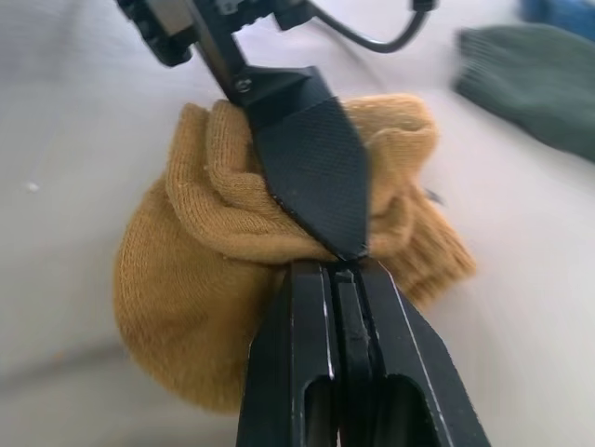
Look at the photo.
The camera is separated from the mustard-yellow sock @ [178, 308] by 8.7 cm.
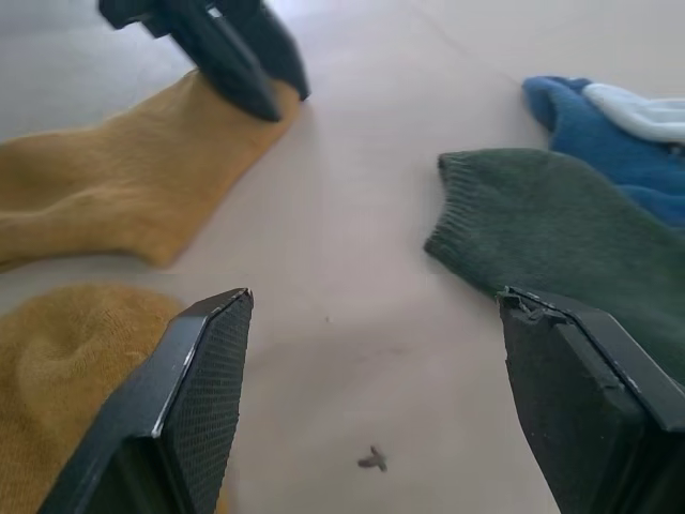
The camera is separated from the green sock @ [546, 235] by 17.6 cm.
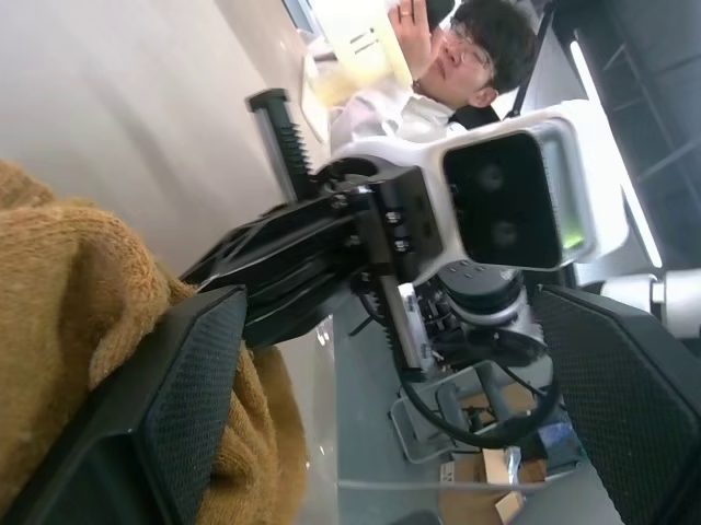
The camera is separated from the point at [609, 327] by 7.4 cm.
